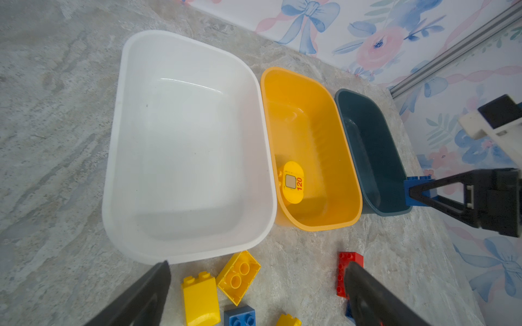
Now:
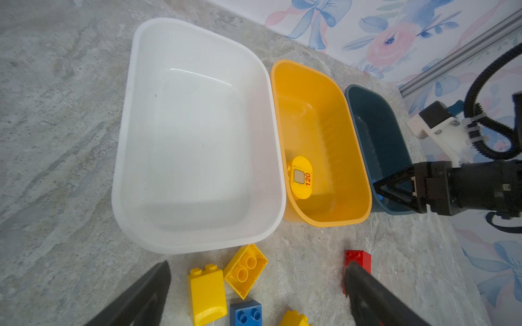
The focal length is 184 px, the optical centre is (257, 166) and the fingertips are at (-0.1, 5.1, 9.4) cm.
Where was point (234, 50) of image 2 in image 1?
[224, 59]
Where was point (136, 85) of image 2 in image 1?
[126, 97]
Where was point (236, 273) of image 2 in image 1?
[230, 279]
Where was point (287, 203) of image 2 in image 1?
[278, 209]
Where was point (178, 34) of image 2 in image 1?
[167, 45]
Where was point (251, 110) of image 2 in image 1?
[242, 117]
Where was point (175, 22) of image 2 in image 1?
[164, 33]
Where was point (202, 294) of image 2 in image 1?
[195, 302]
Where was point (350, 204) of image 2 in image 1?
[342, 207]
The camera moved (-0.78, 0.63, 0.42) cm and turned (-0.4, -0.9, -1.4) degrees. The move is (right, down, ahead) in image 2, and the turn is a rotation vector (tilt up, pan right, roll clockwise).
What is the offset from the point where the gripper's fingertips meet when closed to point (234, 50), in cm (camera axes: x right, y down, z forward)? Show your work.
In image 1: (224, 59)
Lens distortion: small
Without the rotation = (224, 59) rotated by (0.4, 0.9, 1.4) degrees = (229, 57)
Shift in y = 57 - 50 = 7 px, too small to triangulate
Depth ≈ 25.7 cm
Right of the camera ≈ -3.2 cm
Down from the camera ≈ -15.2 cm
Offset = (right, down, depth) - fingertips = (-3.2, -15.2, 25.7) - (-0.1, 5.1, 9.4) = (-3.1, -20.3, 16.3) cm
Between the fingers? no
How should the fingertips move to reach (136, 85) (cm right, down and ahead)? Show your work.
In image 1: (126, 97)
Lens distortion: small
Without the rotation = (126, 97) rotated by (0.4, 0.9, 1.4) degrees = (132, 93)
Shift in y = 93 - 85 = 8 px, too small to triangulate
Depth ≈ 18.4 cm
Right of the camera ≈ -12.1 cm
Down from the camera ≈ -7.7 cm
Offset = (right, down, depth) - fingertips = (-12.1, -7.7, 18.4) - (-0.1, 5.1, 9.4) = (-12.0, -12.8, 9.0) cm
Between the fingers? no
